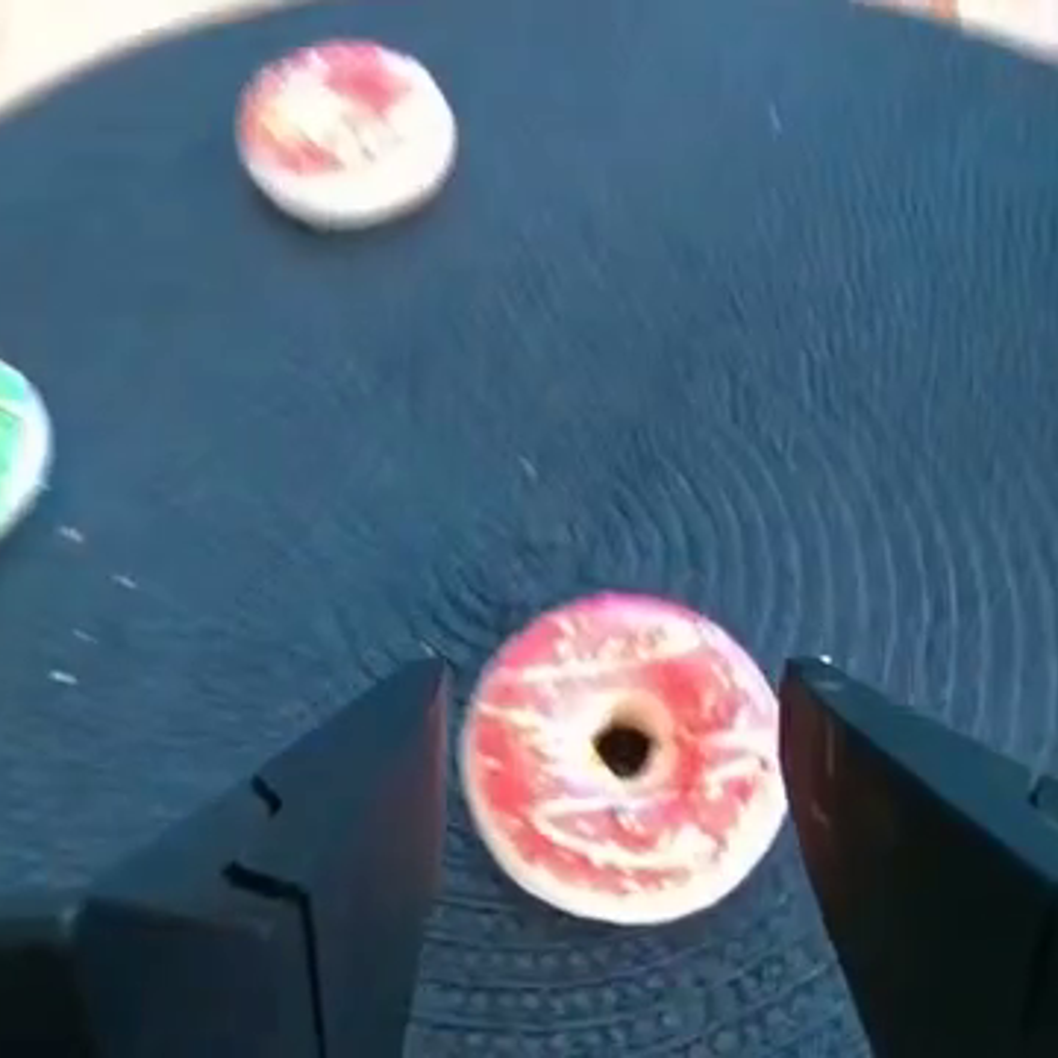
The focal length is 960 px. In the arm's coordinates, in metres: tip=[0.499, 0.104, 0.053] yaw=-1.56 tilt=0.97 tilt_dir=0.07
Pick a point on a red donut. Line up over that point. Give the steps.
Red donut: pixel (618, 747)
Spot straight below the gripper: (624, 799)
Error right in the picture ≈ 0.000 m
Error up in the picture ≈ 0.010 m
Picture right, in the arm's axes = (cos(yaw), sin(yaw)) = (cos(-1.56), sin(-1.56)) = (0.011, -1.000)
Picture up, in the arm's axes = (-sin(yaw), cos(yaw)) = (1.000, 0.011)
Move = error right * picture right + error up * picture up = 0.000 * (0.011, -1.000) + 0.010 * (1.000, 0.011) = (0.010, 0.000) m
Target = tip + move = (0.499, 0.104) + (0.010, 0.000) = (0.509, 0.104) m
Distance to move = sqrt(0.010^2 + 0.000^2) = 0.010 m
Lined up before the move (within 0.02 m)? 0.010 < 0.02, so yes
